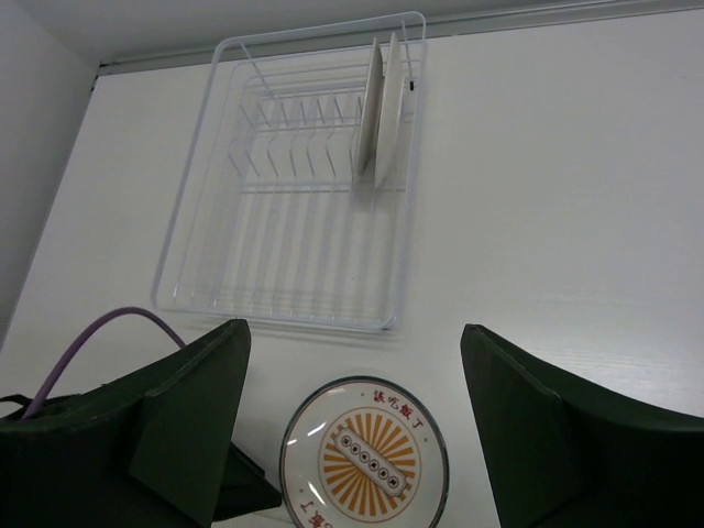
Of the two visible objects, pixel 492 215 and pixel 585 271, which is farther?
pixel 492 215

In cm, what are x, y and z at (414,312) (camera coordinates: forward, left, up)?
(54.2, -6.8, -5.4)

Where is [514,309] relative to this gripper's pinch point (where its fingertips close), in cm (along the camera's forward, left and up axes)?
(36.0, -18.4, -2.6)

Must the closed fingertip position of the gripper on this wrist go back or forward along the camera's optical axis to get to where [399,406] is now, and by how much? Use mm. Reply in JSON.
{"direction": "forward", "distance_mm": 363}

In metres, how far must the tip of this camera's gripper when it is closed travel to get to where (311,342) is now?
0.43

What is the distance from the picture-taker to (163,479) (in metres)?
0.08

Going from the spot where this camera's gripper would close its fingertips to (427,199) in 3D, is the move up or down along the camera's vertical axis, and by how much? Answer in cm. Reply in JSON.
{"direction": "up", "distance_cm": 11.5}

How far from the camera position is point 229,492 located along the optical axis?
419 mm

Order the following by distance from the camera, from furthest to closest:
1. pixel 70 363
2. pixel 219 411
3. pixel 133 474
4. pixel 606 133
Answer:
pixel 70 363
pixel 606 133
pixel 219 411
pixel 133 474

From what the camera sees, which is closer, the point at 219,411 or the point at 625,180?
the point at 219,411

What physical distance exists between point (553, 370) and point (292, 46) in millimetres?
779

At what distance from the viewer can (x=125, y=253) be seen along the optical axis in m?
0.71

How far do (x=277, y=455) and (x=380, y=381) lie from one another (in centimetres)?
16.0

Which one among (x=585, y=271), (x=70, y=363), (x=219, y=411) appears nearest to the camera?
(x=219, y=411)

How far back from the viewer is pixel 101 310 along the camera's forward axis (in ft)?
2.25

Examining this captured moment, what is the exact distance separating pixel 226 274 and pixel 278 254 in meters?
0.09

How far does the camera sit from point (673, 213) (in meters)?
0.49

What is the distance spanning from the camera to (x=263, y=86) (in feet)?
2.40

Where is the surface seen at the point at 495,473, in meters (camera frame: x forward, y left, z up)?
(0.113, -0.036, -0.054)

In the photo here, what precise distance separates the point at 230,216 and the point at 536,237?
0.44 meters

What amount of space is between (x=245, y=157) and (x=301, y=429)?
0.43m

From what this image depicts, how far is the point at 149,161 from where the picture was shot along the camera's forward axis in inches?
29.82

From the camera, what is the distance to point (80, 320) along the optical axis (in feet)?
2.28

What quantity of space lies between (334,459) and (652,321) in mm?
389

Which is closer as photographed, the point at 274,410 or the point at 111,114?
the point at 274,410

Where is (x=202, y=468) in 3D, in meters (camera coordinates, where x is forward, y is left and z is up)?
(0.106, 0.039, -0.049)

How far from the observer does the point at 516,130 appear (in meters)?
0.57
